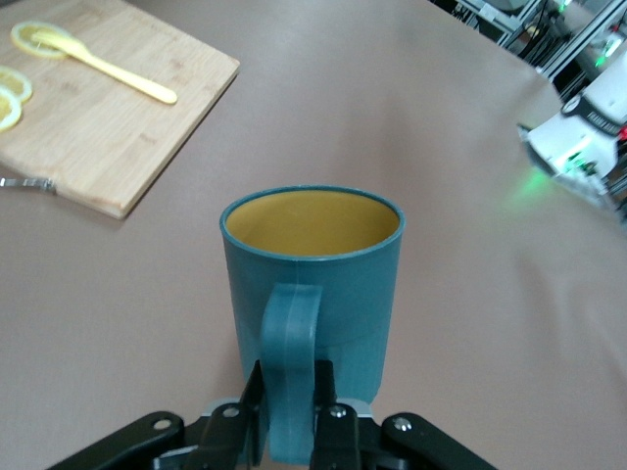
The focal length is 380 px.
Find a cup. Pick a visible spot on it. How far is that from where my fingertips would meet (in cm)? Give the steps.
Where the fingertips would meet: pixel (292, 382), depth ≈ 16.4 cm
Cup: pixel (327, 310), depth ≈ 13.9 cm
Ahead = object depth - fingertip depth = 13.9 - 16.4 = -2.5 cm
Right of the fingertips ≈ 1.4 cm
Down from the fingertips ≈ -3.6 cm
Distance = √(ahead² + right² + down²) = √((-2.5)² + 1.4² + (-3.6)²) = 4.6 cm
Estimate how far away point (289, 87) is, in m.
0.618
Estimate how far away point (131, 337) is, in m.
0.303
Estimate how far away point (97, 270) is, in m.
0.321
